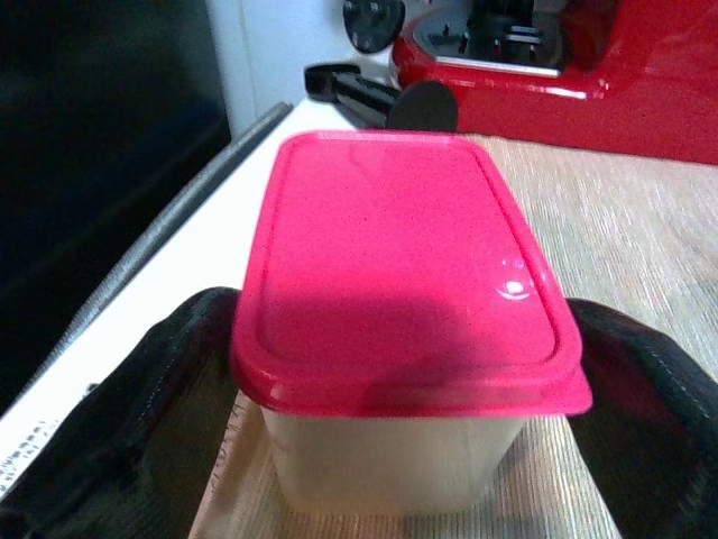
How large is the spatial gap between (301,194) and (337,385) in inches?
2.14

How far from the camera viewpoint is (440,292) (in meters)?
0.087

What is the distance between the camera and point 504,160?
276 mm

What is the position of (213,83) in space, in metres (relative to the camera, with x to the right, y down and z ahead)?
(-0.169, -0.209, 0.516)

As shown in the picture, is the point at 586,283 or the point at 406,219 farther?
the point at 586,283

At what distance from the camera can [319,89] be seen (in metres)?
0.332

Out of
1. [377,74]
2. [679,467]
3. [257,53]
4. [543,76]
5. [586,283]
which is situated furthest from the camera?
[257,53]

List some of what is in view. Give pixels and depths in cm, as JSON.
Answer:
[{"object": "pink lid", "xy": [397, 246], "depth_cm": 9.7}]

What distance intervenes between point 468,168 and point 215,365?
0.258 ft

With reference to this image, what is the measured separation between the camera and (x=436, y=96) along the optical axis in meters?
0.248

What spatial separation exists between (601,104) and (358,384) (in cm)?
26.9

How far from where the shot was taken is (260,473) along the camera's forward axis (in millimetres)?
128

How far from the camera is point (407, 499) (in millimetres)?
107

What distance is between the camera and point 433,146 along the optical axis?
12.7 cm

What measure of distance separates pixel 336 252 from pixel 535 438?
3.60 inches

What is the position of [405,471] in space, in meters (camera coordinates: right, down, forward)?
(0.009, 0.043, 0.097)

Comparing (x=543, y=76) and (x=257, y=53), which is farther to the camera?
(x=257, y=53)

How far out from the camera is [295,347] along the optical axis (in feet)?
0.248
